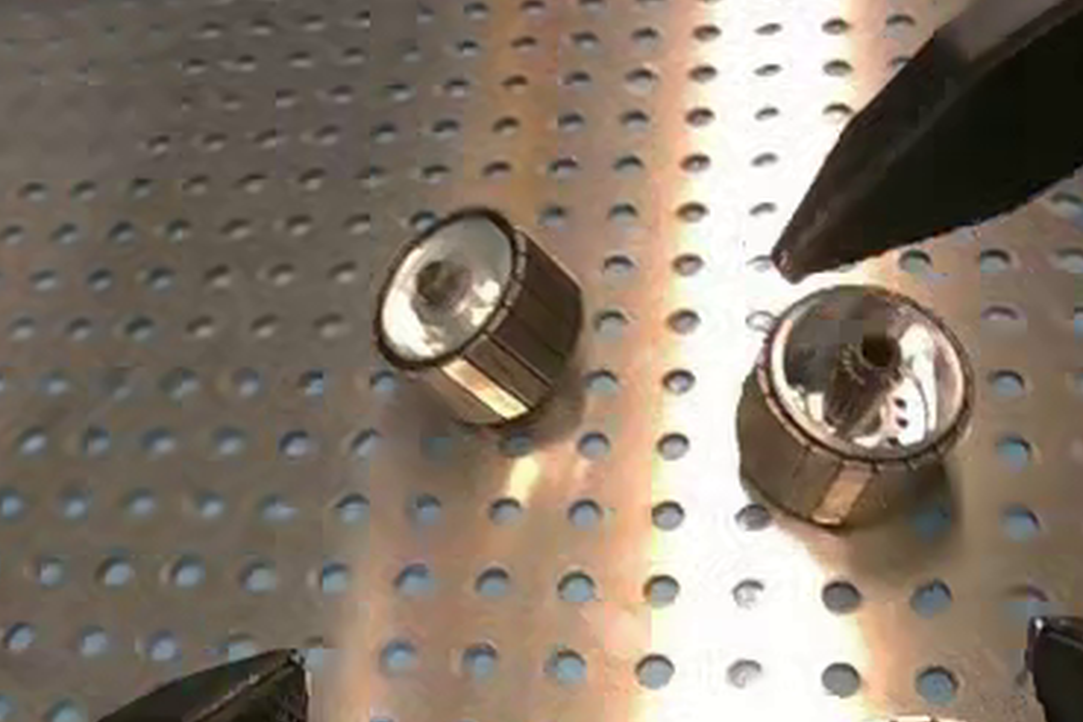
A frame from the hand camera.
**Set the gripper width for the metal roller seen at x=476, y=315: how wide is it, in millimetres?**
51 millimetres

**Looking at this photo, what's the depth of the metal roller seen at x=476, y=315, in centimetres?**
26.8 centimetres

